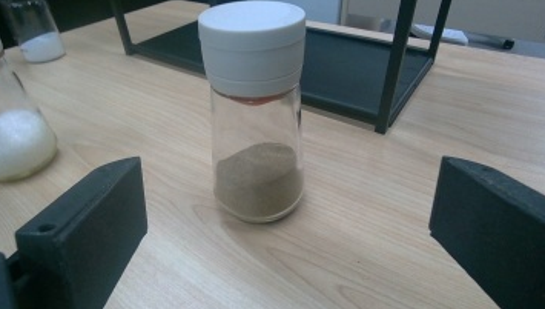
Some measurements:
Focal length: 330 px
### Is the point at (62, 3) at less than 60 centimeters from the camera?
no

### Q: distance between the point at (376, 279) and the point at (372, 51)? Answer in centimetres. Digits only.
37.9

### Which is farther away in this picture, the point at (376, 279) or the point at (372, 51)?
point at (372, 51)

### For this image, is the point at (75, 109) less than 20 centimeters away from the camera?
no

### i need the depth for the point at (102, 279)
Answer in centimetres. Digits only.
7.0

